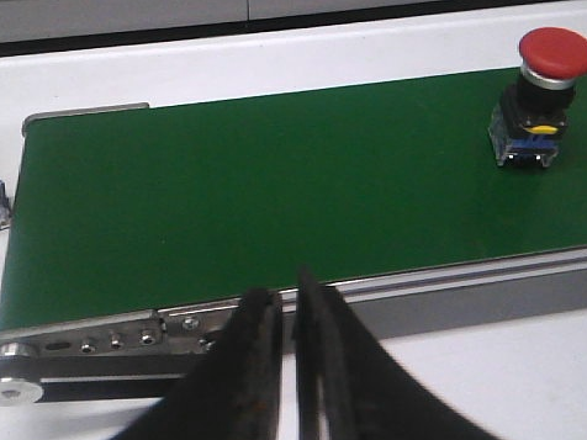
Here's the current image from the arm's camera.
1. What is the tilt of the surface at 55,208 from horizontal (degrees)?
1°
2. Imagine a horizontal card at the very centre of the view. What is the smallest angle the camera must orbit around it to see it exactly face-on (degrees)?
38°
